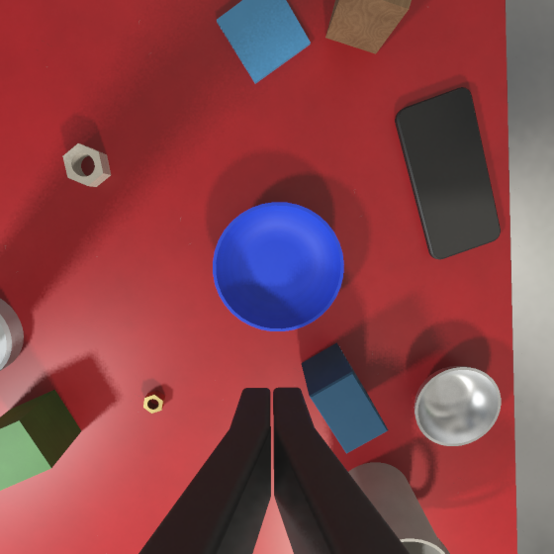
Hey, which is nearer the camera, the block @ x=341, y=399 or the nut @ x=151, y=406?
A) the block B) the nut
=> A
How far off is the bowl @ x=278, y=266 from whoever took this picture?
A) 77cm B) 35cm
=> B
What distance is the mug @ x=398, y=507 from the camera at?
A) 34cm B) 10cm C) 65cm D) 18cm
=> A
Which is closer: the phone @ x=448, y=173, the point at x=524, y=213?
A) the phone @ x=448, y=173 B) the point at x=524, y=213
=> A
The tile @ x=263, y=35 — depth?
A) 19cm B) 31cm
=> B
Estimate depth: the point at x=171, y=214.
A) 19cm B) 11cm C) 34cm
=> C
